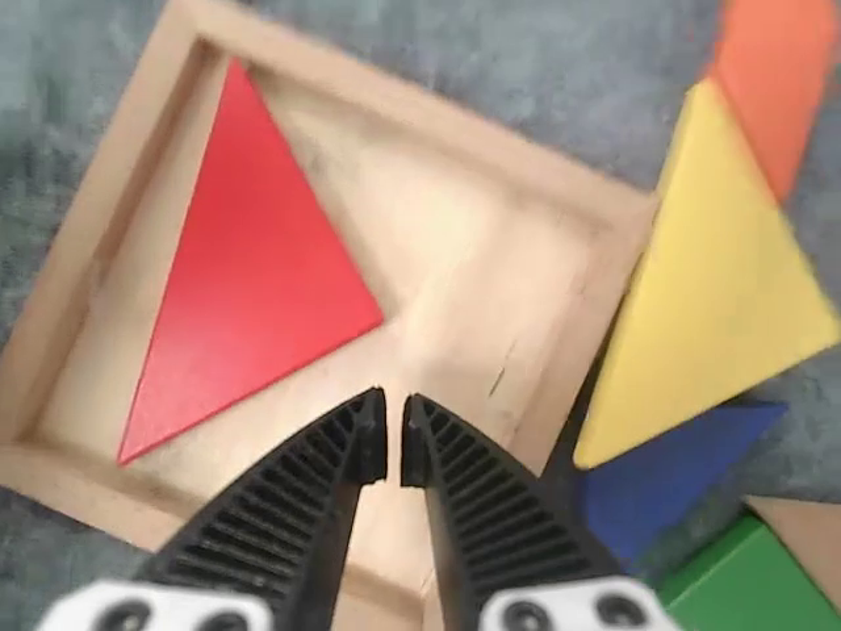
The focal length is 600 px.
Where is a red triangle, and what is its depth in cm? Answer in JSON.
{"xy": [251, 281], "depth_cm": 14.4}
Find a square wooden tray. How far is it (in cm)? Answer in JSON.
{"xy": [588, 303], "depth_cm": 14.1}
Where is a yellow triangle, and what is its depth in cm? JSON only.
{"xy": [723, 296], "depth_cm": 13.9}
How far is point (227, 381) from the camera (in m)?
0.144
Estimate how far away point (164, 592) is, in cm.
7.4
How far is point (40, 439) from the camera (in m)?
0.145
